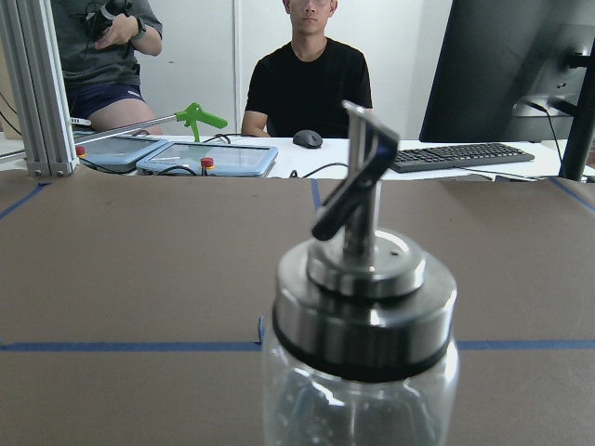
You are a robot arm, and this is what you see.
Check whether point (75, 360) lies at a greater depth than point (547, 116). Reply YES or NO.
NO

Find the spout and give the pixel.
(358, 173)

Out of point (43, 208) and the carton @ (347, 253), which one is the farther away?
Not in frame

